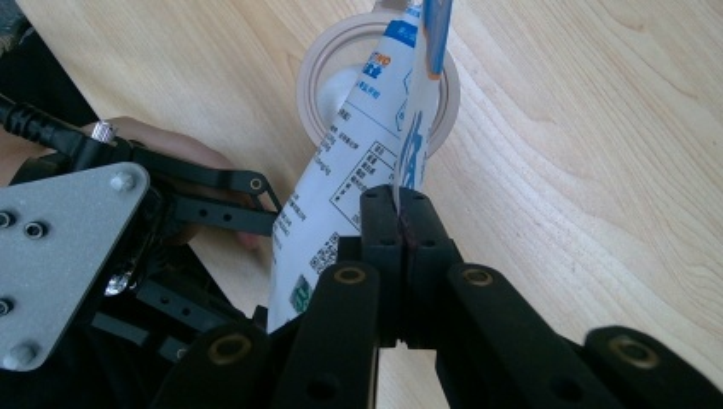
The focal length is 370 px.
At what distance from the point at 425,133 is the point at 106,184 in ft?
0.32

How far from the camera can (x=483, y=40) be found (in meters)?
0.27

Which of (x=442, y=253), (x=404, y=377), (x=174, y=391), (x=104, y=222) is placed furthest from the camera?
(x=404, y=377)

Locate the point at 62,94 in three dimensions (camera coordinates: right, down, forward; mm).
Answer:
(-250, -92, 308)

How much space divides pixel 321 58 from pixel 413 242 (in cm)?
12.7

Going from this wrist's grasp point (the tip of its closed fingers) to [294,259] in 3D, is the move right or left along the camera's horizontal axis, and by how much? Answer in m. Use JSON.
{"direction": "left", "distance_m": 0.036}

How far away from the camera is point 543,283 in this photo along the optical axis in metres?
0.27

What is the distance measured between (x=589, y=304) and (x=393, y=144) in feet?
0.75

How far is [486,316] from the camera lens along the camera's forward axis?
62 mm

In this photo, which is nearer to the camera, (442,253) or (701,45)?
(442,253)

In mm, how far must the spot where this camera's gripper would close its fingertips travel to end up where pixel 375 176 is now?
26

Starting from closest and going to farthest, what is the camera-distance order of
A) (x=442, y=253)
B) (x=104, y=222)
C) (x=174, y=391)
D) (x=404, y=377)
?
(x=174, y=391) < (x=442, y=253) < (x=104, y=222) < (x=404, y=377)

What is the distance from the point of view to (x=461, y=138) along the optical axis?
269 millimetres

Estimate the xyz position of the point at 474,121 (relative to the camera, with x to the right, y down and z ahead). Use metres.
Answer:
(0.083, -0.060, 0.269)

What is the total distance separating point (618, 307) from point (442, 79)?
0.22 m

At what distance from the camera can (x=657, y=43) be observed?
10.66 inches

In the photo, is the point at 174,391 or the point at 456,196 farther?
the point at 456,196

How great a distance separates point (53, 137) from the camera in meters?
0.12

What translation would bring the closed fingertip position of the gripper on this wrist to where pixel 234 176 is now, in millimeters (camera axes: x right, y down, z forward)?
(-64, -19, 49)

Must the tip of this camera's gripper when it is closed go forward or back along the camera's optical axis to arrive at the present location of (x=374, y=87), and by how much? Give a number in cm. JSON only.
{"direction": "forward", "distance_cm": 1.8}

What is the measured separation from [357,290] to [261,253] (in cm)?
21.3

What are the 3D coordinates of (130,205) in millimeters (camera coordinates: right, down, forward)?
(-70, 0, 112)

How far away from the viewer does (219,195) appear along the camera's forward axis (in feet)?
0.56

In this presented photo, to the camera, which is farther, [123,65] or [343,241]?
[123,65]

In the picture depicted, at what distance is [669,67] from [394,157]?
0.27 metres

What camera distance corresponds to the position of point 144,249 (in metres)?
0.15

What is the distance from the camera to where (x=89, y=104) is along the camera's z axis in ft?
0.90
